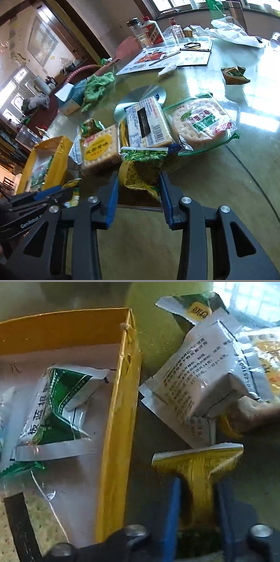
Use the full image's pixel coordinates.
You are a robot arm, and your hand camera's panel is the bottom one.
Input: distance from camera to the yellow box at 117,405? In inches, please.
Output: Around 4.9 in.
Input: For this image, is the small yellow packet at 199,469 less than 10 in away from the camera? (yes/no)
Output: Yes.
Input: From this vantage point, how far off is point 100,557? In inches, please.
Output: Around 2.8 in.
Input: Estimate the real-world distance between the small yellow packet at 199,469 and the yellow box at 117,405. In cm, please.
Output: Around 5.2 cm.
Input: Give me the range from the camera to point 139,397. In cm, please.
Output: Around 17.3 cm.
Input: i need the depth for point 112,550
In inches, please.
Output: Around 2.8 in.
